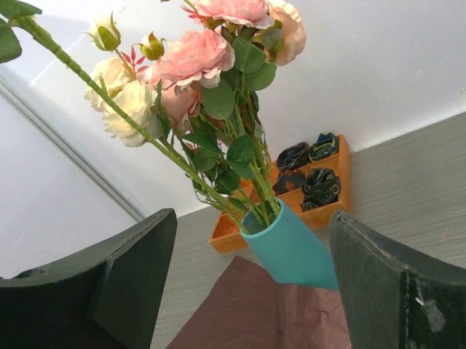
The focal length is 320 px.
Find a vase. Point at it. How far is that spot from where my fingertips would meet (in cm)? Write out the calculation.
Where the fingertips would meet: at (249, 216), depth ≈ 14.9 cm
Vase: at (290, 251), depth ≈ 39.8 cm
Ahead = object depth - fingertip depth = 39.8 - 14.9 = 24.9 cm
Right of the fingertips ≈ 4.7 cm
Down from the fingertips ≈ 7.4 cm
Total distance = sqrt(ahead^2 + right^2 + down^2) = sqrt(24.9^2 + 4.7^2 + 7.4^2) = 26.4 cm
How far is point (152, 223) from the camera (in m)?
0.121
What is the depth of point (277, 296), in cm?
42.5
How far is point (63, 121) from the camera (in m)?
0.979
